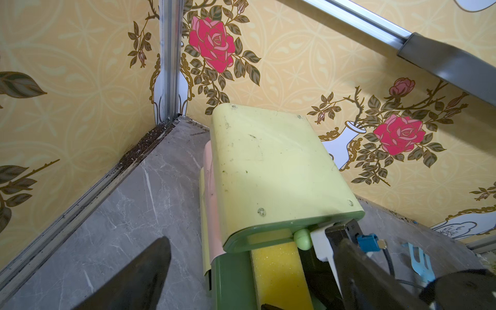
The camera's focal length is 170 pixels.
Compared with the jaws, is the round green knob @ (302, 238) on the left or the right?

right

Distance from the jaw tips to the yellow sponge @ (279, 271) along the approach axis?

2.9 in

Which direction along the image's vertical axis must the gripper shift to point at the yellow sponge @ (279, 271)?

down

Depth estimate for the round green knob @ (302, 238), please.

8.5 in

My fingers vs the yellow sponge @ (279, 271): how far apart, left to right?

1.6 in right

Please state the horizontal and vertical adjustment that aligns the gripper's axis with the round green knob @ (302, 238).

2.6 in right and 4.0 in down

